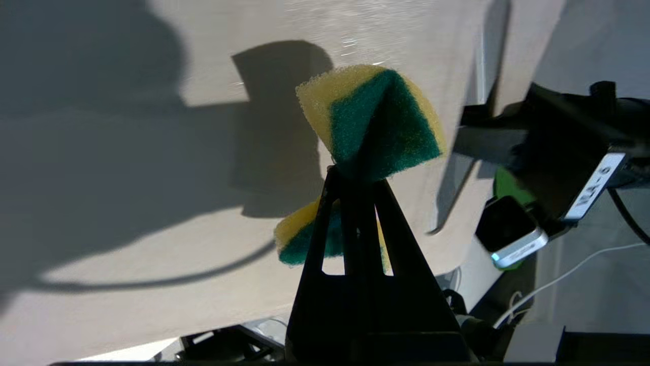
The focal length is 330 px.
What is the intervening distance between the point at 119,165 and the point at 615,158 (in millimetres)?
256

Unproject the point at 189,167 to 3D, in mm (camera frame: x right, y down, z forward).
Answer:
(-73, -10, 175)

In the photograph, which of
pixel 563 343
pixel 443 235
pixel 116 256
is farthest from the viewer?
pixel 563 343

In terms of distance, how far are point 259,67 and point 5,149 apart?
0.378ft

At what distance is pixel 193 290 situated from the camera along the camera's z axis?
21.0 centimetres

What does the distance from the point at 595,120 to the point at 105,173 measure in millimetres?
266

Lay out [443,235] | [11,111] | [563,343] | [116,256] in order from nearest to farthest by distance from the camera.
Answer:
1. [11,111]
2. [116,256]
3. [443,235]
4. [563,343]

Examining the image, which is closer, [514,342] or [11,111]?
[11,111]

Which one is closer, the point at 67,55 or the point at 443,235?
the point at 67,55

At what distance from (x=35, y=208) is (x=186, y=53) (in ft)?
0.337

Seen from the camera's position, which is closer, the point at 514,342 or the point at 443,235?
the point at 443,235

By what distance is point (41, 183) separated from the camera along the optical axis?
151 millimetres

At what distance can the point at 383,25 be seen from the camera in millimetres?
168

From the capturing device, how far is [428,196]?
23.4cm

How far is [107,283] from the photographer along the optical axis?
0.185 metres

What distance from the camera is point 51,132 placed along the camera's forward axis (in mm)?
144

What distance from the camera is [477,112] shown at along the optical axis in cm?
21.3

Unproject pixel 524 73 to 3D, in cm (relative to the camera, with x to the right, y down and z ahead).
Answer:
(11.5, -6.5, 18.9)

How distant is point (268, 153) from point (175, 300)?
0.368ft

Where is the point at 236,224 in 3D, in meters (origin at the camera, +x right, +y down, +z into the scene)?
(-0.055, 0.023, 0.201)

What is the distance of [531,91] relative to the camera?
214 millimetres

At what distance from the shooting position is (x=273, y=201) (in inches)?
7.93

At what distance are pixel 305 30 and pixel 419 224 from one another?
0.506ft
